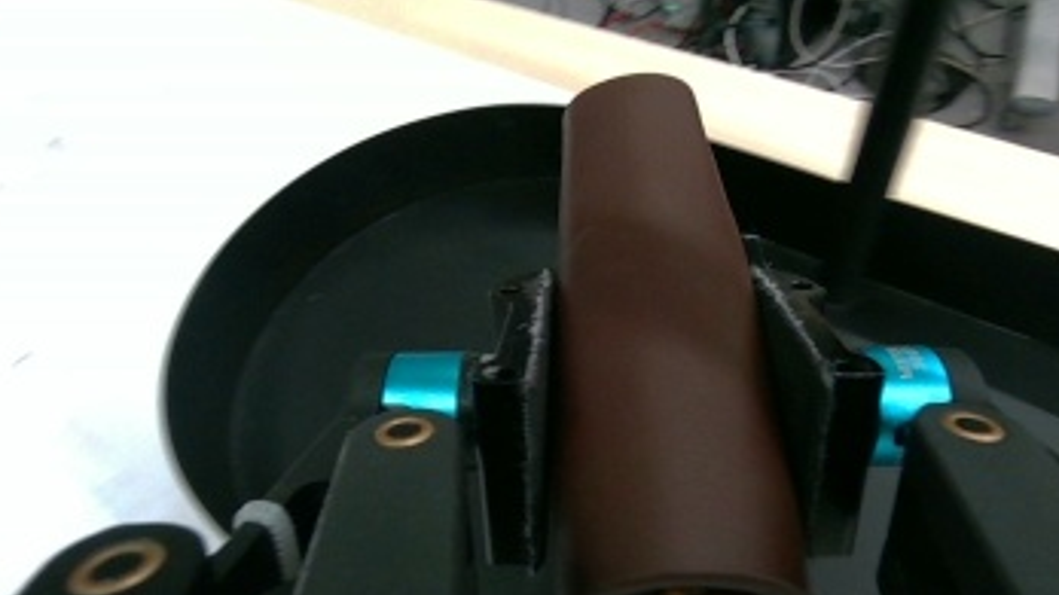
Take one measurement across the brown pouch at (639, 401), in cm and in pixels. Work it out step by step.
True size ≈ 2.8 cm
Edge pixels: (558, 403), (766, 399)
Size in pixels = sqrt((766 - 558)^2 + (403 - 399)^2) = 208 px
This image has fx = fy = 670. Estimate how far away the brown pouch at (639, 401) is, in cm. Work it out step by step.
Depth = focal length * true size / size in pixels = 670 * 2.8 / 208 = 9.0 cm
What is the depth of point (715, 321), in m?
0.095
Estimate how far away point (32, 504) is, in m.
0.174
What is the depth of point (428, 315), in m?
0.199
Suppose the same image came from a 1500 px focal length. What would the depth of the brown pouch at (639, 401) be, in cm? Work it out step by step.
Depth = focal length * true size / size in pixels = 1500 * 2.8 / 208 = 20.2 cm
